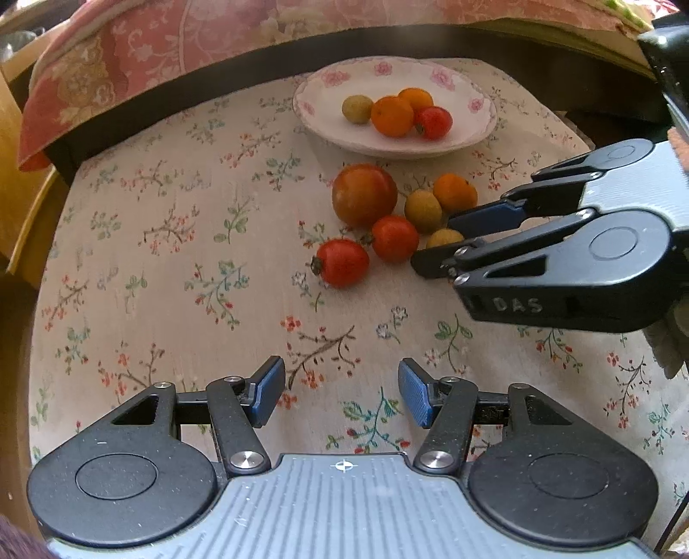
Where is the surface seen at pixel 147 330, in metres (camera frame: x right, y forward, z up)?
(-0.132, 0.187, -0.027)

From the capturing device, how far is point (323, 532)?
39mm

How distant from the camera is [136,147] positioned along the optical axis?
11.53 inches

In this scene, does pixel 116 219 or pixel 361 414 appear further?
pixel 116 219

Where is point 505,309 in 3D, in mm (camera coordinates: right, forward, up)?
(59, 107, -7)

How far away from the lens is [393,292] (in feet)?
0.641

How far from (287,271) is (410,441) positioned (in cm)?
12.7

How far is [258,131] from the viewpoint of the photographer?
0.282 m

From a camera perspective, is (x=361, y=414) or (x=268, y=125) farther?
(x=268, y=125)

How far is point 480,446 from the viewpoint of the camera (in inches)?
5.87

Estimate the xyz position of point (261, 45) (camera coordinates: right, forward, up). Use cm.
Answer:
(-9.3, 28.0, 27.9)

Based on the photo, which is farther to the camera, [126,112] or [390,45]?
[390,45]

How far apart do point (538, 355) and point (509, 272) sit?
3.83 inches

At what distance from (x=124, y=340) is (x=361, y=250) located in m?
0.173

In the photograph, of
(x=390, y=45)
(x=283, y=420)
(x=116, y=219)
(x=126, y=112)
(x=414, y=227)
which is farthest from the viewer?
(x=390, y=45)

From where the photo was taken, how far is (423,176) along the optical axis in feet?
0.783

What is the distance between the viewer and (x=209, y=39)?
25.6 cm

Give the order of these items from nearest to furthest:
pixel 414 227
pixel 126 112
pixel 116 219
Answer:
pixel 414 227, pixel 116 219, pixel 126 112

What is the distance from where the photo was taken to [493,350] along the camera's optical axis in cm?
17.4

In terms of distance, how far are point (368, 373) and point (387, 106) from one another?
0.206 meters

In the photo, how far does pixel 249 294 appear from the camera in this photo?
19.8 cm

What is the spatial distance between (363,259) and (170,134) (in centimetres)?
28.3

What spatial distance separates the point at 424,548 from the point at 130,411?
0.270 feet
